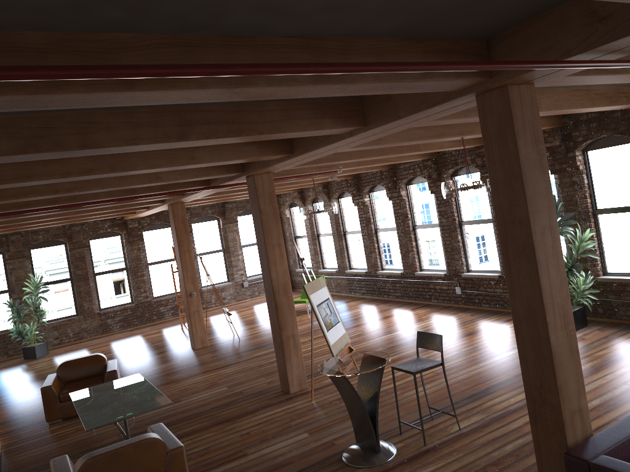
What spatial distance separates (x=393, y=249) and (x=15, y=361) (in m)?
9.68

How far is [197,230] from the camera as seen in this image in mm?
16732

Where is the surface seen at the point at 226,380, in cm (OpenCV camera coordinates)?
(-142, 272, 871)

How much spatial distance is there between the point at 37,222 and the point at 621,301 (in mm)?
10976

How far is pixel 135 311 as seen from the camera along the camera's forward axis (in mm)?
15467

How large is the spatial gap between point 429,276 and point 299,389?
5.23 metres

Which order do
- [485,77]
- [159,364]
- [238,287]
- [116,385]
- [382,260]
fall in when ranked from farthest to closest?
[238,287]
[382,260]
[159,364]
[116,385]
[485,77]

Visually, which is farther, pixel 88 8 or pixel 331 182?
pixel 331 182

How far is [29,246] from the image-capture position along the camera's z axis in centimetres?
1426

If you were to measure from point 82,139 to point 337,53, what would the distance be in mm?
1890

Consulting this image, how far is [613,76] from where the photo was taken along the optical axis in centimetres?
440

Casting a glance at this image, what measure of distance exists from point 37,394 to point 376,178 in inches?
327

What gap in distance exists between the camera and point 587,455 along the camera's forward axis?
11.6 ft

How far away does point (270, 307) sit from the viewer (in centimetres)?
769

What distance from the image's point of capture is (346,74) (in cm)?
306

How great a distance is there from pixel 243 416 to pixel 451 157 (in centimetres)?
643

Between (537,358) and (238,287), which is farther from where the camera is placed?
(238,287)

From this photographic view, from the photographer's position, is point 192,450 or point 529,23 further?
point 192,450

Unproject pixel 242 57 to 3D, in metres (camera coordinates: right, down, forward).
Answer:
(-0.37, -0.78, 2.76)

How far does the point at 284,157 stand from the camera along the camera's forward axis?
6394mm

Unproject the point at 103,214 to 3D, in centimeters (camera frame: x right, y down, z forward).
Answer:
(-468, 9, 1207)

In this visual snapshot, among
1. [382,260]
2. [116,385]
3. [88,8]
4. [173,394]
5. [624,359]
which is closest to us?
[88,8]

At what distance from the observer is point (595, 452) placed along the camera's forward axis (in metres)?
3.55
